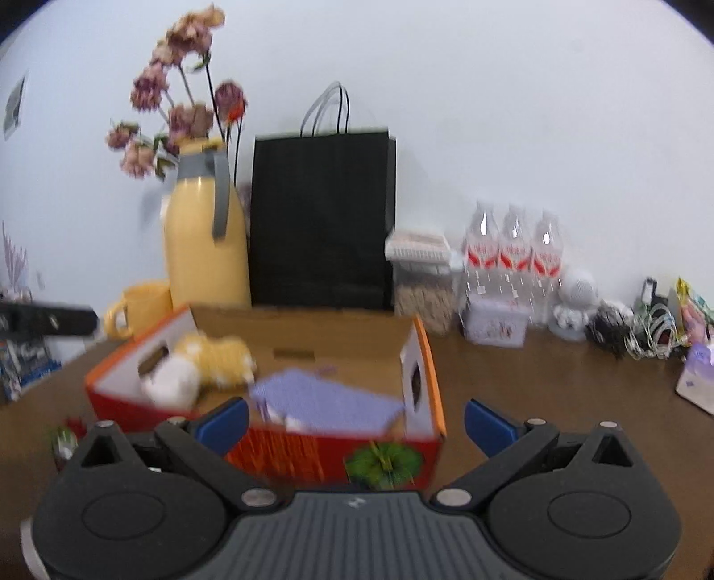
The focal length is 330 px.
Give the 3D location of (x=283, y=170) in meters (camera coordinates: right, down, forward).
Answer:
(-0.128, -0.263, 0.524)

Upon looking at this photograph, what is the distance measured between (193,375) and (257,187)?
367 mm

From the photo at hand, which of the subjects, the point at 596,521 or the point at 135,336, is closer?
the point at 596,521

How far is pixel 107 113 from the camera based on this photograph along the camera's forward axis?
0.651 metres

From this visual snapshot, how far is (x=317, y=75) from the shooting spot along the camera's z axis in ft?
1.733

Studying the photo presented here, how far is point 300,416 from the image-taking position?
31.4 centimetres

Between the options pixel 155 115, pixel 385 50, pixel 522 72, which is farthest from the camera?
pixel 155 115

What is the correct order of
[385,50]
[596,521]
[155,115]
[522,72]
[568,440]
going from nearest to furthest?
[596,521]
[568,440]
[522,72]
[385,50]
[155,115]

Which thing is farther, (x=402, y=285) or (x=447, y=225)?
(x=447, y=225)

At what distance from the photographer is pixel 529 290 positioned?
1.788ft

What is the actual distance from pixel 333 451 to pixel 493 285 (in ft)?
1.485

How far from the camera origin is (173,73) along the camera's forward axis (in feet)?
1.863

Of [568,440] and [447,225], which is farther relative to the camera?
[447,225]

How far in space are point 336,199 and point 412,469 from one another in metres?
0.429

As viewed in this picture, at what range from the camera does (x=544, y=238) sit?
519mm

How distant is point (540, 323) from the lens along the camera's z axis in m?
0.573

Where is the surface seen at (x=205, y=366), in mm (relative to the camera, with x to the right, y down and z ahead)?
(-169, 49, 342)

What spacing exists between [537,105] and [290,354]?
24.46 inches

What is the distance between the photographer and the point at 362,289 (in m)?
0.555

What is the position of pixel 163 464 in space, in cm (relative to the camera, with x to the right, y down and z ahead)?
(-5.4, 4.0, 7.5)

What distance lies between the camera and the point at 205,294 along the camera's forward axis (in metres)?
0.470

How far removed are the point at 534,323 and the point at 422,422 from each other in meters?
0.427

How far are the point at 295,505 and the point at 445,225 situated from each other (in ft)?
1.994
